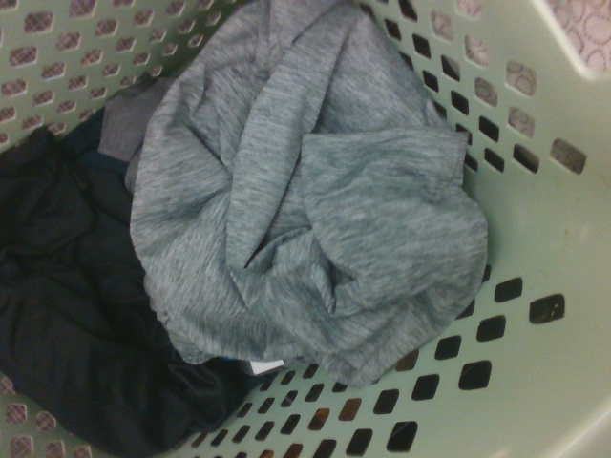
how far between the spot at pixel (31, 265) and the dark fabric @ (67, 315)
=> The distance is about 2.7 in.
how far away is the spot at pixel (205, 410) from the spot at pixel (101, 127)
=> It comes to 13.2 in.
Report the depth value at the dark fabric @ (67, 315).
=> Roughly 23.4 in.
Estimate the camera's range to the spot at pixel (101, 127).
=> It's roughly 25.6 in from the lens.
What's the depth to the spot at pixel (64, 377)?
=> That's 23.3 in.
